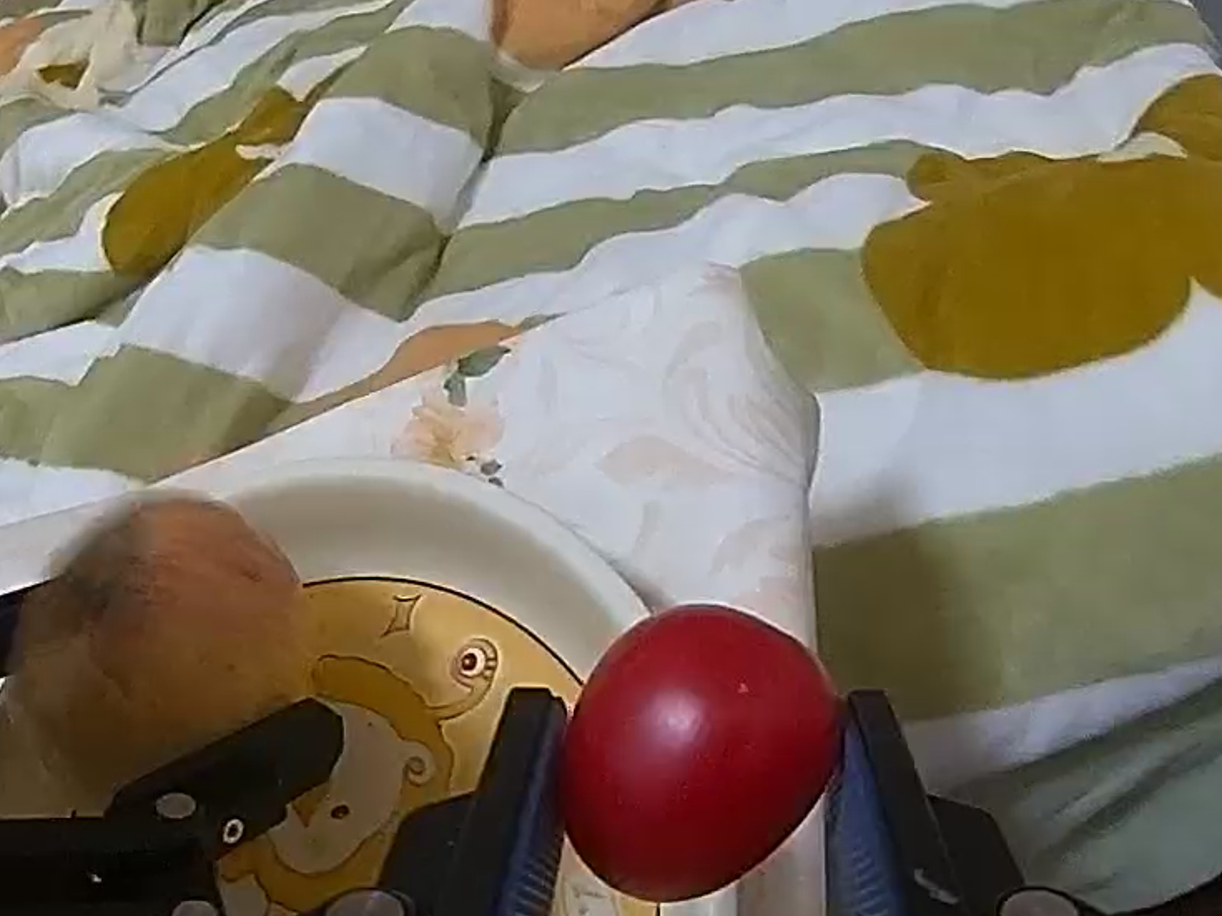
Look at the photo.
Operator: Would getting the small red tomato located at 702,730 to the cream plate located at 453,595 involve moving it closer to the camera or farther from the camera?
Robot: farther
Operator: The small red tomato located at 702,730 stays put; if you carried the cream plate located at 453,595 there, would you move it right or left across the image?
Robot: right
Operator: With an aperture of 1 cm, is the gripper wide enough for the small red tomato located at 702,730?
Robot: nope
